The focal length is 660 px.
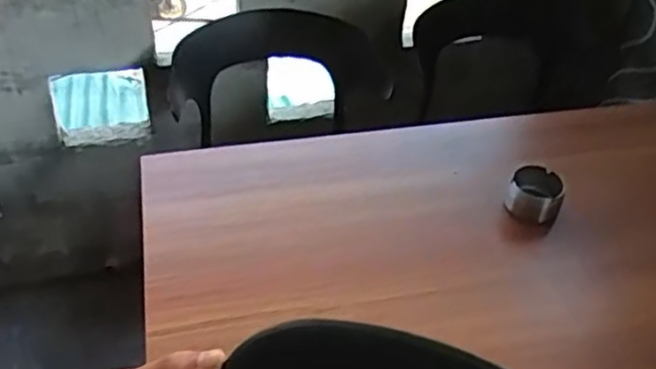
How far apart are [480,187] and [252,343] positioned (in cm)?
80.9

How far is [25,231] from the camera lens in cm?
179.0

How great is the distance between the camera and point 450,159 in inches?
43.96

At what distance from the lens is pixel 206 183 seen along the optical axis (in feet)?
3.488

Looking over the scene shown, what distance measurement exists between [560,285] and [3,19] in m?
1.230

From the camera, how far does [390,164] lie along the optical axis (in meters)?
1.096

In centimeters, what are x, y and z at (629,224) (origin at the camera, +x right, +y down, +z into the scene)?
(47.0, 6.3, 103.8)

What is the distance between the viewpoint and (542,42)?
183.2cm

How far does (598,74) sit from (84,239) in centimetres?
150.4

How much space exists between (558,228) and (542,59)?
96.0 cm

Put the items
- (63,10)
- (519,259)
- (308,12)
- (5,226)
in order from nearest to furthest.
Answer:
(519,259) → (63,10) → (308,12) → (5,226)

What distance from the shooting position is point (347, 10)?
65.78 inches

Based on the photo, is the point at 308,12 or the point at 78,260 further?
the point at 78,260

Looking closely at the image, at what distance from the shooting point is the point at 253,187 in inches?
41.99

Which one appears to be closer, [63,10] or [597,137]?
[597,137]

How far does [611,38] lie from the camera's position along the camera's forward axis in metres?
1.812

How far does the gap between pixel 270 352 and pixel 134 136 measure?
146.1 cm

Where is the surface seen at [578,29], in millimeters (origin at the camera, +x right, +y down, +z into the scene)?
(683, -422, 1816)

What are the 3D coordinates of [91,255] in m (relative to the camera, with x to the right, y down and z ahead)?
(-0.677, 0.204, 1.898)

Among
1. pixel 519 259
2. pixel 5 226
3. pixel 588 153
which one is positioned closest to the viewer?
pixel 519 259

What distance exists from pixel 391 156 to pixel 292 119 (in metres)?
0.768

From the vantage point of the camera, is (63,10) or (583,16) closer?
(63,10)

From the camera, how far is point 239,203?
1.029m
